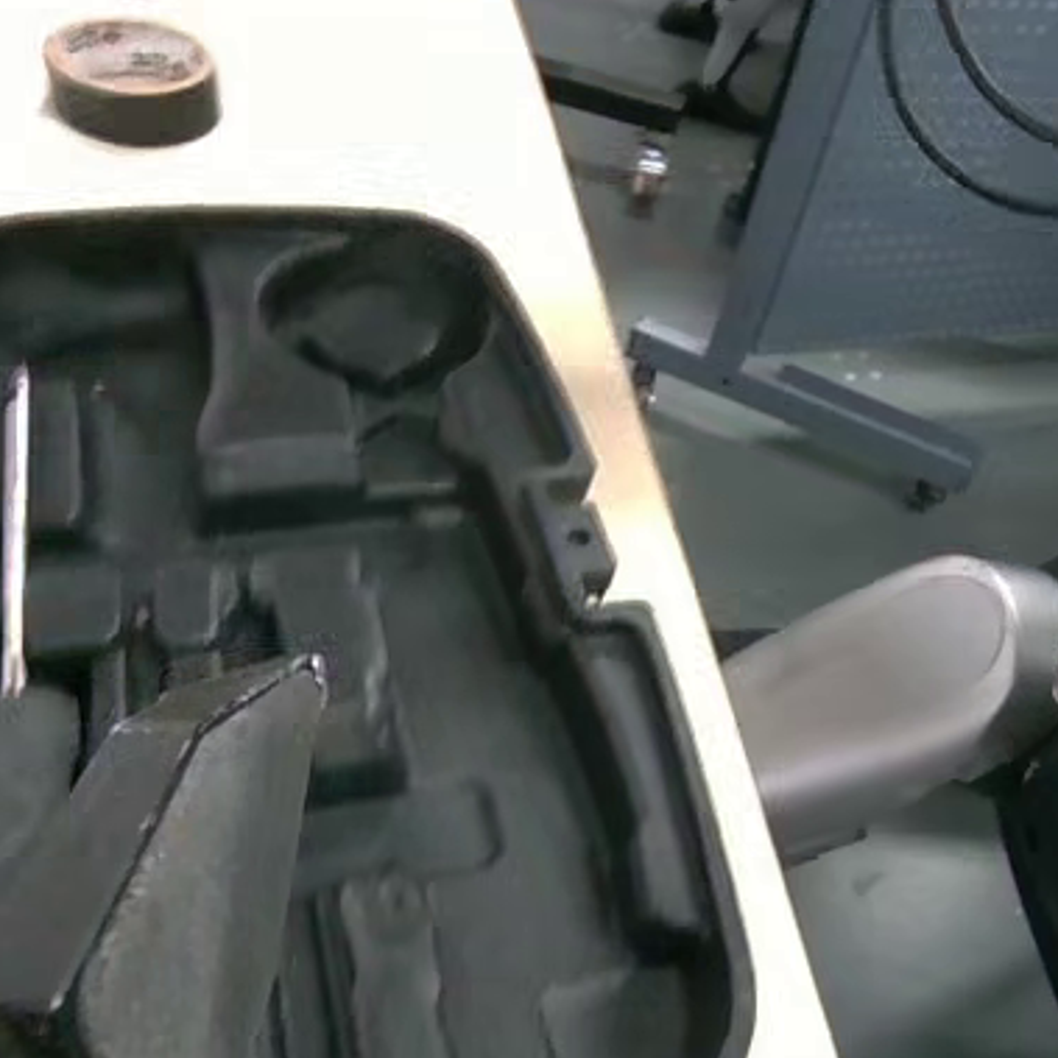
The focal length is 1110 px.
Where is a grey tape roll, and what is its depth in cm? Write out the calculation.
Pixel: (132, 71)
Opposite edges: (48, 83), (213, 83)
Span in pixels = 213 − 48 = 165 px
True span ≈ 4.9 cm
Depth = focal length × true span / span in pixels = 1110 × 4.9 / 165 = 33.0 cm
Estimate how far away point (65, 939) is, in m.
0.06
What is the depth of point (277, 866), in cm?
9.2
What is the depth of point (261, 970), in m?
0.09
